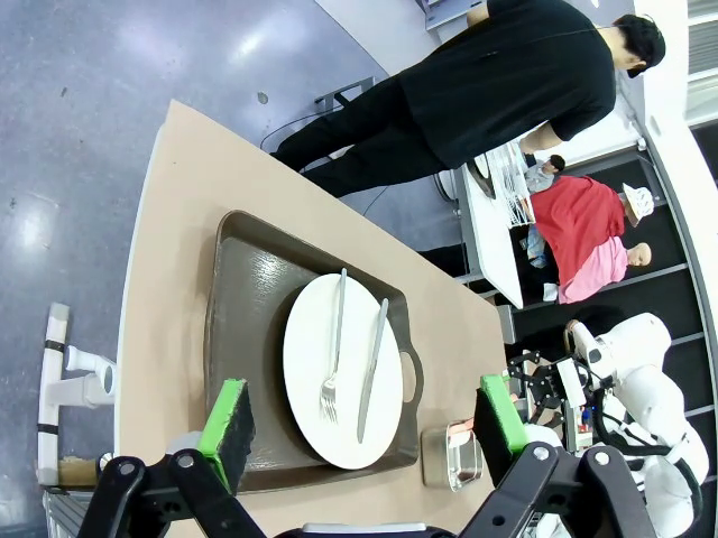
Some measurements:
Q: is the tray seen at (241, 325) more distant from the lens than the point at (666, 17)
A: no
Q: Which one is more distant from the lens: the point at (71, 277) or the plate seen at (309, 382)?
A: the point at (71, 277)
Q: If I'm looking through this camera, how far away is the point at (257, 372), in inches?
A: approximately 16.4 inches
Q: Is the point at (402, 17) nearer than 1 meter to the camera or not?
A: no
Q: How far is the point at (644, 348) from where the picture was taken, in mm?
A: approximately 581 millimeters
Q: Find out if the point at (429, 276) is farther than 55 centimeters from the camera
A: yes
